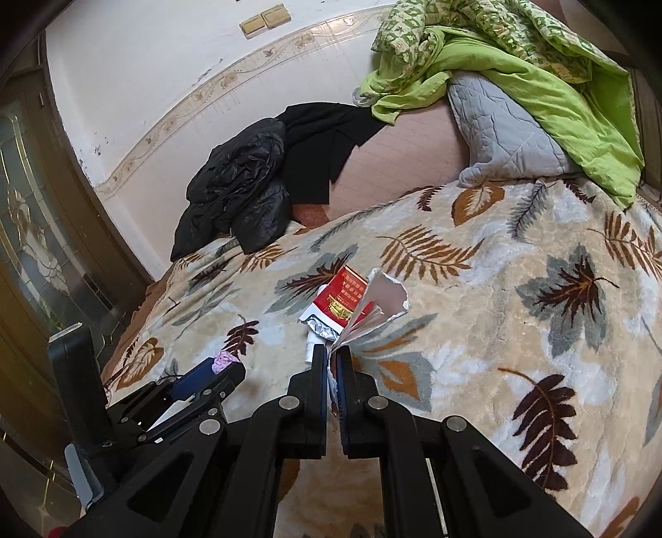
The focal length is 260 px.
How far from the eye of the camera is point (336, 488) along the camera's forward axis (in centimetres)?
15.4

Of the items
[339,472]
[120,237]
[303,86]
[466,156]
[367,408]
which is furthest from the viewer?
[120,237]

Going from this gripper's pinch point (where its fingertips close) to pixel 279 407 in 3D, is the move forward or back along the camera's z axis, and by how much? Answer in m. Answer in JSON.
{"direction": "back", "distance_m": 0.052}

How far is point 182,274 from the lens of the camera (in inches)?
25.83

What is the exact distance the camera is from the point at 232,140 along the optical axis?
64.0 cm

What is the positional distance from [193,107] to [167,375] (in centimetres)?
91.4

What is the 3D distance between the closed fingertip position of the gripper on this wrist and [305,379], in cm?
3.3

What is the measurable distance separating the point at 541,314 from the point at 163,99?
1.238 metres

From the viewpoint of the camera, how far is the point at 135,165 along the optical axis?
0.794m

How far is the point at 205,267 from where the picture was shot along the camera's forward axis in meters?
0.630

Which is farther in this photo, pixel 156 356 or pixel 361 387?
pixel 156 356

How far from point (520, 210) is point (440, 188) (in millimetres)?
216

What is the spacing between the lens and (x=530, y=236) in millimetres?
268

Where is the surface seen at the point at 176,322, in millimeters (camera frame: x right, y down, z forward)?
(-330, 79, 488)

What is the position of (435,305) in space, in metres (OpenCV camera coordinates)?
(0.120, 0.021, 0.264)

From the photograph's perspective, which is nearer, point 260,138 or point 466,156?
point 466,156

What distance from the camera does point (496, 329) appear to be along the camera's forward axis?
204 mm

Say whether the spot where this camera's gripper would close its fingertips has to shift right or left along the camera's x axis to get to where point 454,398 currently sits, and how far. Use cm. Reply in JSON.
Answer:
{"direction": "right", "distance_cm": 10.5}

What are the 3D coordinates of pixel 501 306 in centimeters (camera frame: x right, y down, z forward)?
(18.0, 2.1, 21.7)

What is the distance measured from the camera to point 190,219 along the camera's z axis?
0.687m

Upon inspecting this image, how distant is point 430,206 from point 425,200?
0.134 feet

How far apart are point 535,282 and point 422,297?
0.139 metres

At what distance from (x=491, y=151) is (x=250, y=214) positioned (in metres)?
0.560

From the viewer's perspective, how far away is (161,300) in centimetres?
62.3

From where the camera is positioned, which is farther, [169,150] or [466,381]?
[169,150]

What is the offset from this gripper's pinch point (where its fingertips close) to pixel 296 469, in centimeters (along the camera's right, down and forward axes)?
(-2.7, 12.3, 5.0)

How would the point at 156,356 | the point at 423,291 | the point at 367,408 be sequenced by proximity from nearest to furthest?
the point at 367,408, the point at 423,291, the point at 156,356
